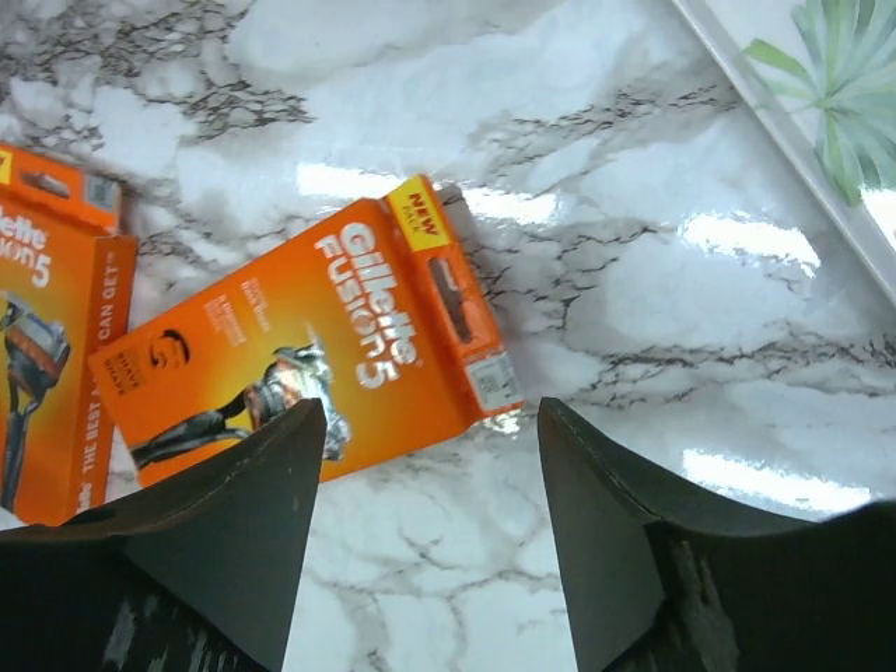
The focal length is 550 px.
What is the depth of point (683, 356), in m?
0.207
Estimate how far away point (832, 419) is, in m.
0.194
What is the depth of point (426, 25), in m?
0.217
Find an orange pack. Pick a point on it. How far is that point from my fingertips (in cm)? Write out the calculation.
Where the fingertips would meet: at (429, 411), depth ~ 14.9 cm
Orange pack: at (361, 315), depth ~ 22.1 cm
Forward = object depth - fingertip depth = 22.1 - 14.9 = 7.2 cm
Right of the fingertips ~ -3.0 cm
Down from the fingertips ~ -2.9 cm
Straight-line distance = sqrt(forward**2 + right**2 + down**2) = sqrt(7.2**2 + (-3.0)**2 + (-2.9)**2) = 8.3 cm
